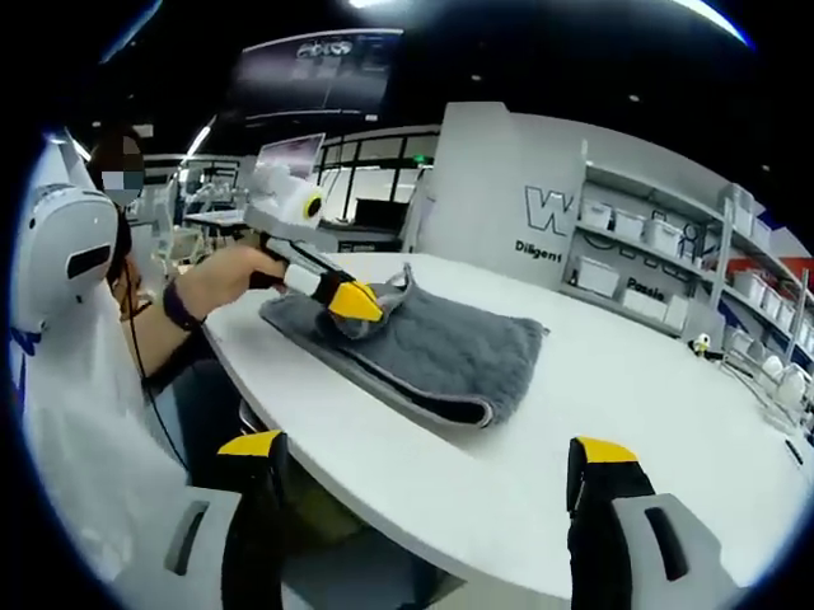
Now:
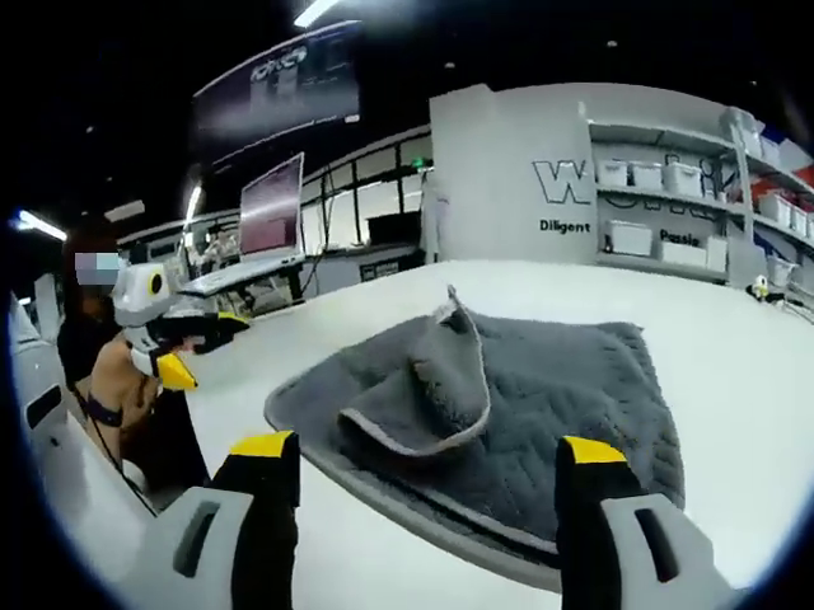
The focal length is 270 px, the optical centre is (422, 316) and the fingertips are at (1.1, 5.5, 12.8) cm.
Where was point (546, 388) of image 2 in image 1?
[447, 329]
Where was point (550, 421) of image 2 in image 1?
[441, 343]
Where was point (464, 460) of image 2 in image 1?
[381, 344]
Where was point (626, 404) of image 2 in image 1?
[498, 353]
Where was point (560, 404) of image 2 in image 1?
[452, 339]
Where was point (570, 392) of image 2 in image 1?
[461, 335]
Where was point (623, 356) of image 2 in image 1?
[515, 334]
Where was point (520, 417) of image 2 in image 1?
[423, 336]
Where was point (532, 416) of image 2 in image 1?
[431, 338]
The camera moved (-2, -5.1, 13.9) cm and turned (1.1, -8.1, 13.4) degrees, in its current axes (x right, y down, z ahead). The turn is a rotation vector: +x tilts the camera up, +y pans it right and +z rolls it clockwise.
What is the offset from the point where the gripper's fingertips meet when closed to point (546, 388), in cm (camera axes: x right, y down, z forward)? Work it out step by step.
Same point in image 1: (447, 329)
Lens distortion: too large to triangulate
Estimated depth ≈ 20.2 cm
Right of the camera ≈ 10.3 cm
Down from the camera ≈ 6.0 cm
From the fingertips = (right, down, depth) − fingertips = (10.3, 6.0, 20.2) − (1.1, 5.5, 12.8) = (9.2, 0.5, 7.4) cm
Between the fingers? no
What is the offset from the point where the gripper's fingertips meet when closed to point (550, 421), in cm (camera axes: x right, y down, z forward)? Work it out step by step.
Same point in image 1: (441, 343)
Lens distortion: too large to triangulate
Estimated depth ≈ 17.4 cm
Right of the camera ≈ 9.5 cm
Down from the camera ≈ 7.8 cm
From the fingertips = (right, down, depth) − fingertips = (9.5, 7.8, 17.4) − (1.1, 5.5, 12.8) = (8.4, 2.3, 4.6) cm
Between the fingers? no
